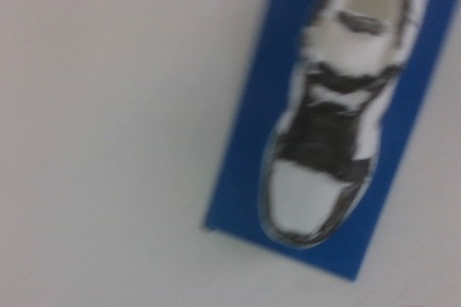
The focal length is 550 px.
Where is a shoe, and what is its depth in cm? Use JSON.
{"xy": [360, 34], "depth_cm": 23.7}
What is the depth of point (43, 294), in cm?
37.6
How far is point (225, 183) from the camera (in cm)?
33.0
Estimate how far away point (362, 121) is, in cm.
26.5
